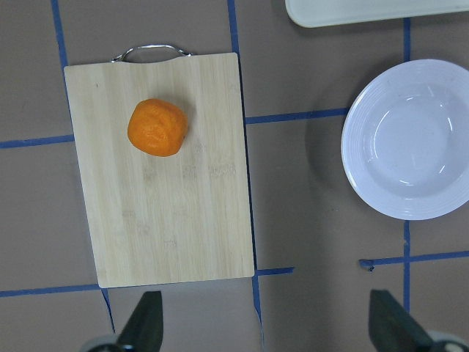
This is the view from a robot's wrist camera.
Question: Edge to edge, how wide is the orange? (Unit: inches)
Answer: Approx. 2.7 in

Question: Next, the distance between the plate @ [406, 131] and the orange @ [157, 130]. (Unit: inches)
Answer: Approx. 13.8 in

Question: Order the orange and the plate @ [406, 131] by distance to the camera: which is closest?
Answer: The orange

